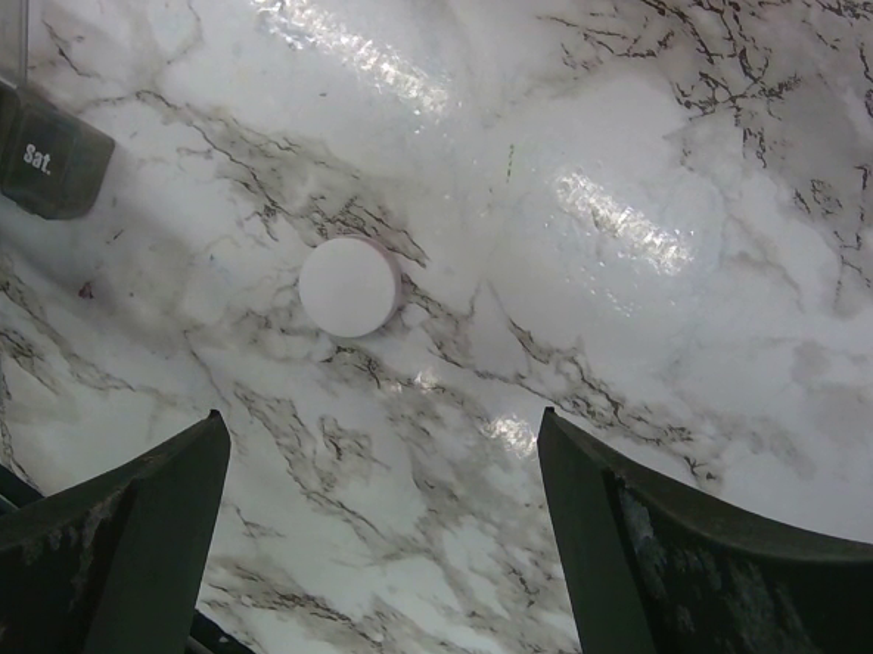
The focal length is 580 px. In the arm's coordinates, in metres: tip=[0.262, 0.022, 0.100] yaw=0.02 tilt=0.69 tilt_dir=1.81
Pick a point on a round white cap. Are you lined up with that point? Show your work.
Round white cap: at (350, 279)
Going straight down, the gripper lands at: (429, 361)
Gap right in the image ≈ -0.029 m
Gap up in the image ≈ 0.035 m
Image right, in the arm's axes = (cos(yaw), sin(yaw)) = (cos(0.02), sin(0.02)) = (1.000, 0.020)
Image up, in the arm's axes = (-sin(yaw), cos(yaw)) = (-0.020, 1.000)
Move = gap right × image right + gap up × image up = -0.029 × (1.000, 0.020) + 0.035 × (-0.020, 1.000) = (-0.030, 0.034) m
Goal = tip + move = (0.262, 0.022) + (-0.030, 0.034) = (0.232, 0.056) m
Distance to move = √((-0.030)² + 0.034²) = 0.045 m
Lined up (within 0.02 m)? 0.045 ≥ 0.02, so no
